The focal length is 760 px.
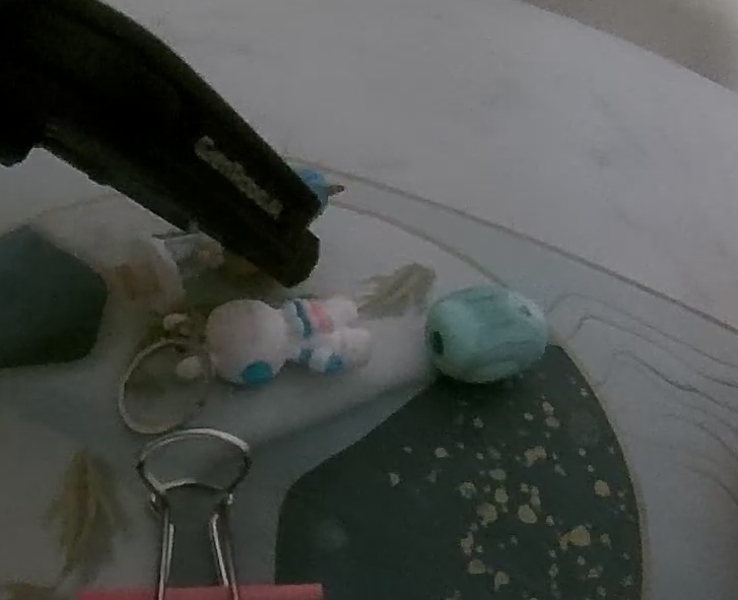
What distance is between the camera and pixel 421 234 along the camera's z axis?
27.3 centimetres

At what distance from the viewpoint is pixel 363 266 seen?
0.253 meters

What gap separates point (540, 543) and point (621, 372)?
0.244 feet

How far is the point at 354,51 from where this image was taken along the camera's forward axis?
381 millimetres

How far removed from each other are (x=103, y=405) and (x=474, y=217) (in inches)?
6.31

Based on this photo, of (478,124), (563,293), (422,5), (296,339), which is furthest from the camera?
(422,5)

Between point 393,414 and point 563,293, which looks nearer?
point 393,414

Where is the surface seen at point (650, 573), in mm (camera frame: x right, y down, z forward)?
(75, 65, 179)

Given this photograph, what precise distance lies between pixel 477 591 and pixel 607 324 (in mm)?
113

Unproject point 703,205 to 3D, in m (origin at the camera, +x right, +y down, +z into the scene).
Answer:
(0.160, -0.051, 0.336)

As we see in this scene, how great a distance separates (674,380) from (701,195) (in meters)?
0.149

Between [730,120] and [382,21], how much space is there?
21.3 centimetres

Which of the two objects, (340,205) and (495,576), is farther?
(340,205)

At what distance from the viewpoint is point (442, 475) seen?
0.186 meters

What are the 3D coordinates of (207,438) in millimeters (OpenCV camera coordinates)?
(-40, 34, 184)

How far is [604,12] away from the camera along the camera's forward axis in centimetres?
101.1

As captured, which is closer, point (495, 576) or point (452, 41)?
point (495, 576)

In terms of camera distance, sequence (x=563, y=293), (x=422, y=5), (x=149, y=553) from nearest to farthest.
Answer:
(x=149, y=553) < (x=563, y=293) < (x=422, y=5)

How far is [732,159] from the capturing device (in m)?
0.382

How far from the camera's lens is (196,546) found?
0.162 metres

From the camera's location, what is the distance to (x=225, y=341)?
0.624 ft

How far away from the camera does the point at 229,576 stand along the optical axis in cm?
15.8

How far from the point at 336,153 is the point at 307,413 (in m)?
0.142
